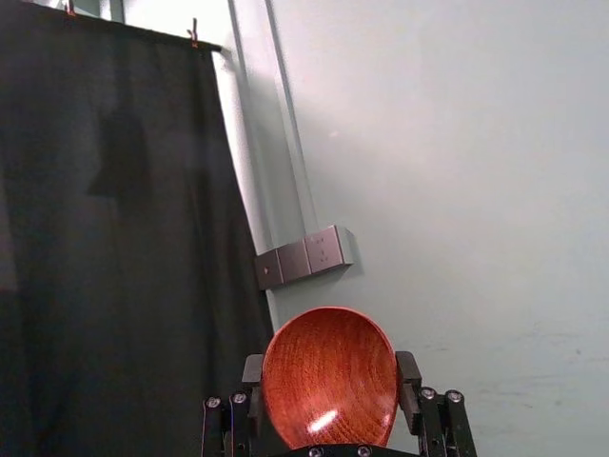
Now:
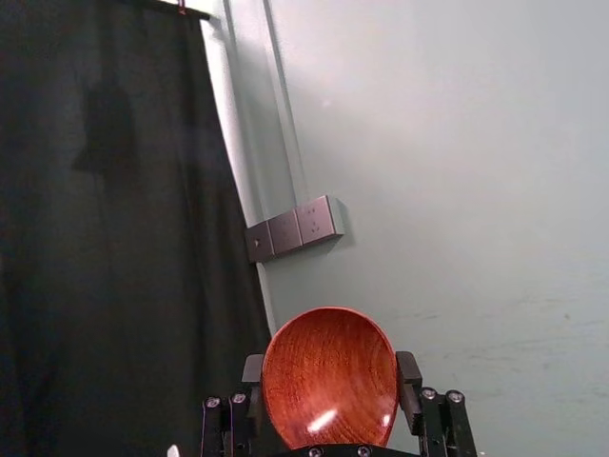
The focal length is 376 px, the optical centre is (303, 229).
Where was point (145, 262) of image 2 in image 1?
[155, 290]
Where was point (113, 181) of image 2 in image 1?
[126, 210]
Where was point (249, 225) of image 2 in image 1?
[259, 253]
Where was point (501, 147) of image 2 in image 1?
[509, 181]
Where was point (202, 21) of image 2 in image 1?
[213, 53]
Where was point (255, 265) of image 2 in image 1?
[265, 292]
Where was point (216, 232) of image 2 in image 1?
[225, 259]
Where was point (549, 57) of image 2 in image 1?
[554, 95]
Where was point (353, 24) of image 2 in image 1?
[361, 59]
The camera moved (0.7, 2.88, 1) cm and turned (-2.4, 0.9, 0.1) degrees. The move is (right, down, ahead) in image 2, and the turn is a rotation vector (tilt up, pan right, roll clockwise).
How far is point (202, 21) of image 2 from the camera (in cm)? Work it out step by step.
Match in image 1: (213, 53)
Lens distortion: small
Corrected for the turn = (213, 53) rotated by (2.4, -0.9, -0.1) degrees = (204, 33)
Parallax in y = 33 − 21 = 12 px
Pixels from centre = 33 − 229 = -196 px
Depth = (focal length × move down − pixels from centre × move ahead) ÷ parallax = (376 × 2.88 − (-196) × 1) ÷ 12 = (1082.88 − (-196)) ÷ 12 = 1278.88 ÷ 12 = 106.6 cm
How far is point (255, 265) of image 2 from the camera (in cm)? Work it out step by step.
Match in image 1: (265, 292)
Lens distortion: small
Corrected for the turn = (265, 292) rotated by (2.4, -0.9, -0.1) degrees = (259, 276)
Parallax in y = 276 − 265 = 11 px
Pixels from centre = 276 − 229 = 47 px
Depth = (focal length × move down − pixels from centre × move ahead) ÷ parallax = (376 × 2.88 − 47 × 1) ÷ 11 = (1082.88 − 47) ÷ 11 = 1035.88 ÷ 11 = 94.2 cm
